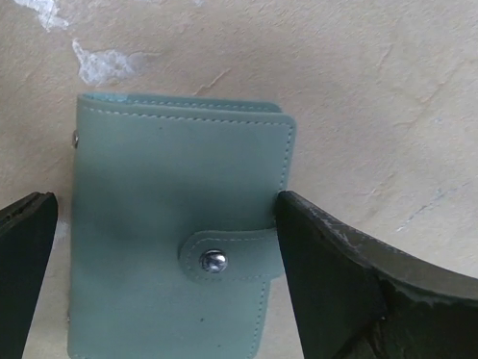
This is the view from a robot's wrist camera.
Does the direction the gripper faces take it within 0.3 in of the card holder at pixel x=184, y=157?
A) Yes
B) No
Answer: B
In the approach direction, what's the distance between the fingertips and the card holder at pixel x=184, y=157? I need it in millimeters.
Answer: 7 mm
